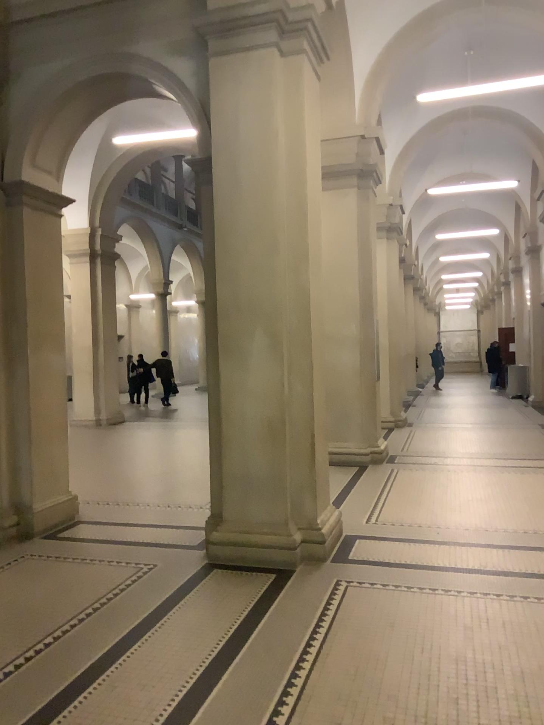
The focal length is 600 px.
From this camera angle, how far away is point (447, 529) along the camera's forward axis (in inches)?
193

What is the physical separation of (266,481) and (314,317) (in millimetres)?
1360

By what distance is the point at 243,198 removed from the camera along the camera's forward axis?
182 inches

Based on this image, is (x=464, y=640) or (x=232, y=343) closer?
(x=464, y=640)

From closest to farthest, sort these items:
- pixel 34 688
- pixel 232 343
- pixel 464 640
pixel 34 688 → pixel 464 640 → pixel 232 343

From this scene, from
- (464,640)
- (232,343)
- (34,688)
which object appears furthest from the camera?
(232,343)

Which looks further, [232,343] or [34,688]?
[232,343]

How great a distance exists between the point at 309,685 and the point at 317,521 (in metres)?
1.93

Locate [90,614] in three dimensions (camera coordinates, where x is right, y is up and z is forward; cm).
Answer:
(-112, -162, 372)

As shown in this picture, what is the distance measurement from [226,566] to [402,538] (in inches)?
56.2

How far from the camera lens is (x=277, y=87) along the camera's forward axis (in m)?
4.75

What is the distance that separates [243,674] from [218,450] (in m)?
1.92

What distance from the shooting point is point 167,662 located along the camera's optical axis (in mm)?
3102

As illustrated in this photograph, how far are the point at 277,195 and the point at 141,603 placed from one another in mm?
3087

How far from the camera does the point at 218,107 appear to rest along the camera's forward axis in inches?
186

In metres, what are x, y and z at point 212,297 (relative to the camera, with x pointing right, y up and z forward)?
(-0.47, 0.46, 4.79)

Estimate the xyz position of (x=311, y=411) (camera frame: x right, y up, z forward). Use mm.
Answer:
(325, -446, 4762)

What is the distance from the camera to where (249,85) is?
4672 mm

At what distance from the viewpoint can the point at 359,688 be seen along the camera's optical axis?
2834 mm

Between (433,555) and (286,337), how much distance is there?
1.98 metres

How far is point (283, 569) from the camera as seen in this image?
4363 millimetres

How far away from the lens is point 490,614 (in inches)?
141
